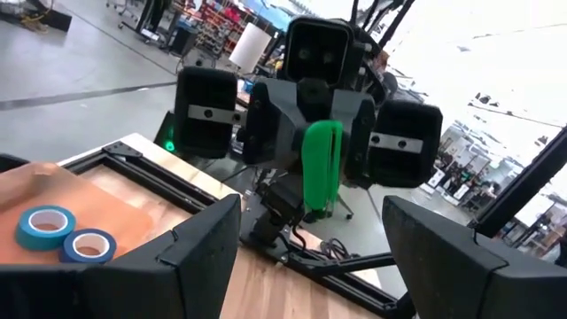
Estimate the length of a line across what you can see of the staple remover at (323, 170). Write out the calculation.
Physical size ≈ 1.7 cm
Endpoints: (302, 169), (340, 171)
Apparent size = √((340 - 302)² + (171 - 169)²) = 38 px
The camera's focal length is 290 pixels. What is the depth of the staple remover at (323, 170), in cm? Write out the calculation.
Distance = focal length × physical size / apparent size = 290 × 1.7 / 38 = 13.0 cm
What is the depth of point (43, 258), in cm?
36.1
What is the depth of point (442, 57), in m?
4.733
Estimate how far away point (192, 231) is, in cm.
7.4
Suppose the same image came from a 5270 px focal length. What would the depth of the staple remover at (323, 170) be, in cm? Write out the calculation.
Distance = focal length × physical size / apparent size = 5270 × 1.7 / 38 = 235.8 cm
